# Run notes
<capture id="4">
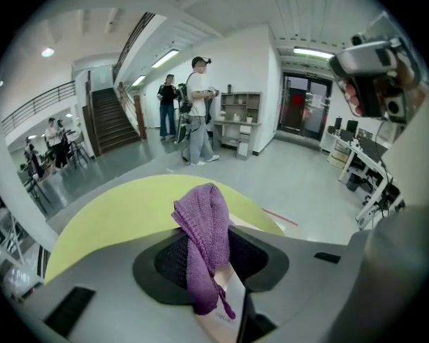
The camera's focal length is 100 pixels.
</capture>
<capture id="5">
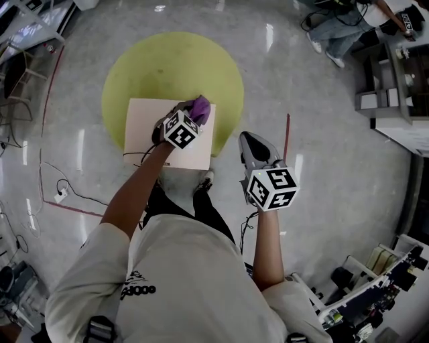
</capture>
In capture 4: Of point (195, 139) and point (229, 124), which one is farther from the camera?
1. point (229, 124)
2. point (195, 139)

1. point (229, 124)

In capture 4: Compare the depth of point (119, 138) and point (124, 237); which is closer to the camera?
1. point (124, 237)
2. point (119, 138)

1. point (124, 237)

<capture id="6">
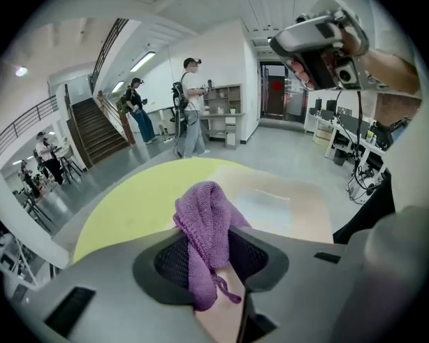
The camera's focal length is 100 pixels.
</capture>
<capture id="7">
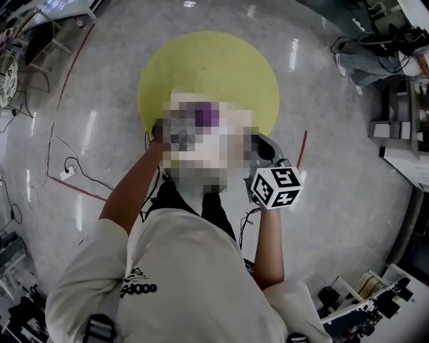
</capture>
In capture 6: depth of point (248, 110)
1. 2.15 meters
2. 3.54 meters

1. 2.15 meters

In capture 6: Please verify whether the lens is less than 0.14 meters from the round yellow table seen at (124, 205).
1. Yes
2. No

2. No

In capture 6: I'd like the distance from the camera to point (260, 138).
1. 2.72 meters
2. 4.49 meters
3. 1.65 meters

1. 2.72 meters

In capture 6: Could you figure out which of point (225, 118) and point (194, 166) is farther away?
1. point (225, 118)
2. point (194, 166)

1. point (225, 118)

